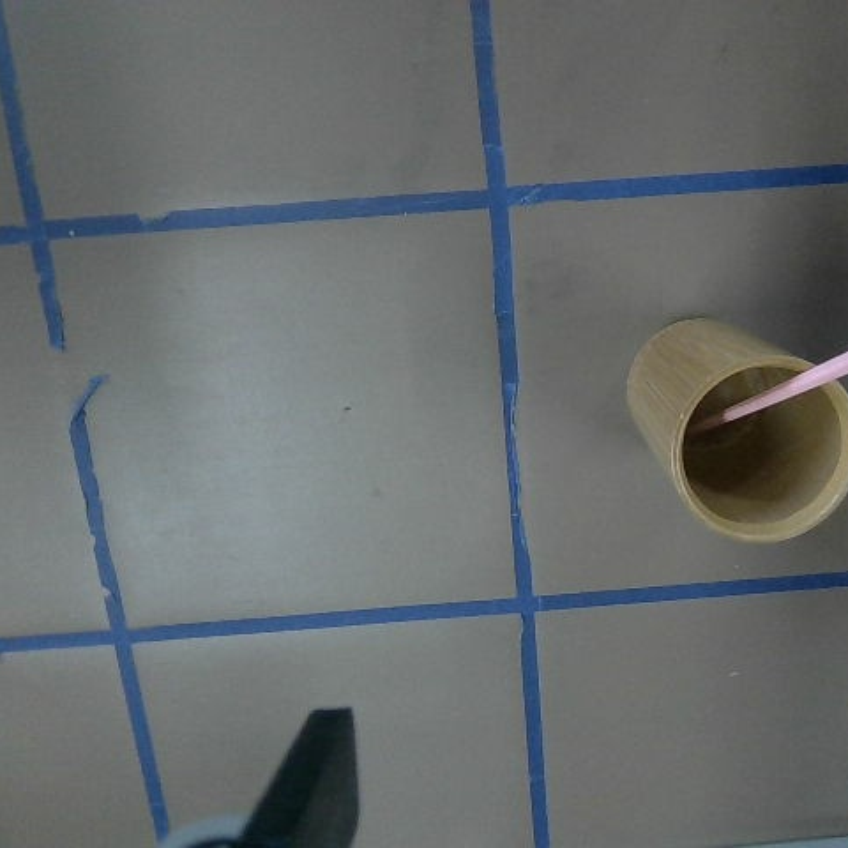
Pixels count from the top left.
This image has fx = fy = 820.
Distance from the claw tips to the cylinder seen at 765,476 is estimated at 27.3 cm.
